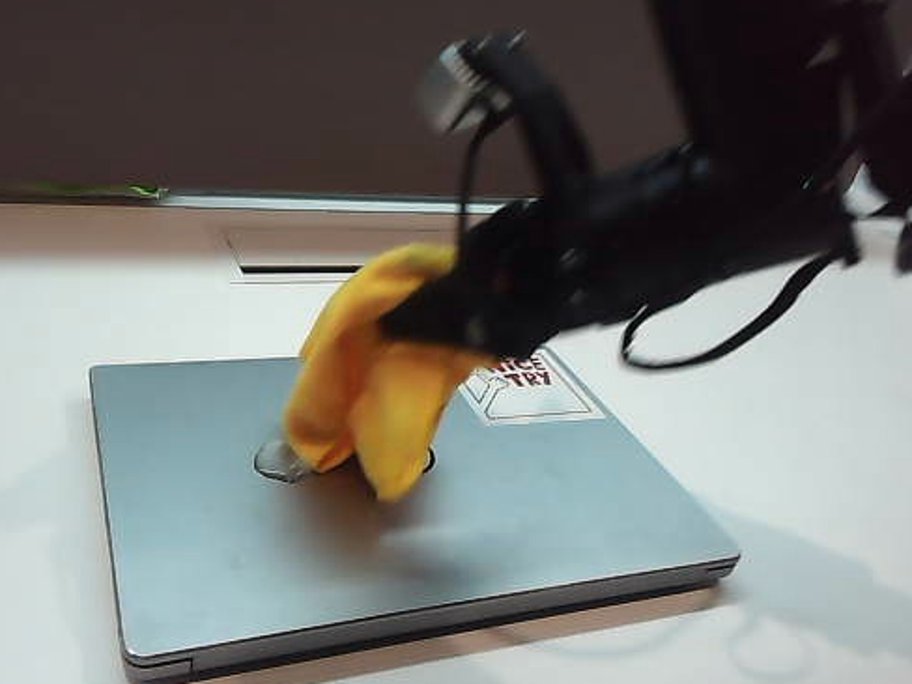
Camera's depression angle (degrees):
28 degrees
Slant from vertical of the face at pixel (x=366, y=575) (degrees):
89 degrees
